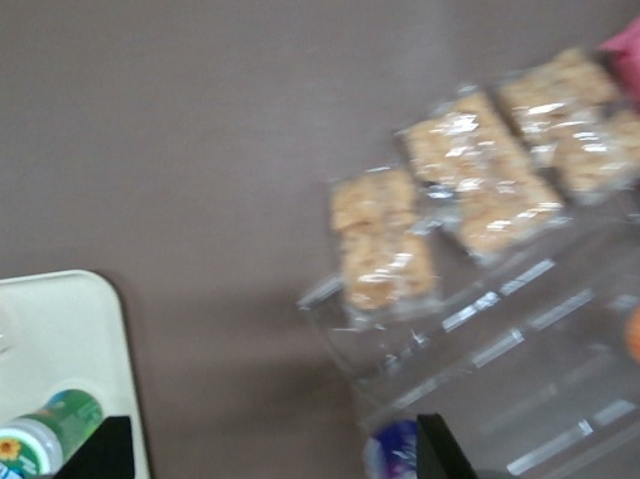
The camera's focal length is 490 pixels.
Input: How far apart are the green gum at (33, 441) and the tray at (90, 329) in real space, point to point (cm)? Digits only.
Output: 10.0
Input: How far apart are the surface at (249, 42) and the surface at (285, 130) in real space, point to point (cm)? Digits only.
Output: 7.5
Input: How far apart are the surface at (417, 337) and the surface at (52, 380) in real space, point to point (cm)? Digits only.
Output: 30.9
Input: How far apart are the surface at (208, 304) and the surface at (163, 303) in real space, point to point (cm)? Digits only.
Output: 3.8
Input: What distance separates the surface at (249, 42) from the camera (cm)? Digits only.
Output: 38.4
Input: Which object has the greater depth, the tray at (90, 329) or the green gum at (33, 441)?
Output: tray
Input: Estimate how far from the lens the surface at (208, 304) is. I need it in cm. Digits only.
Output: 39.7
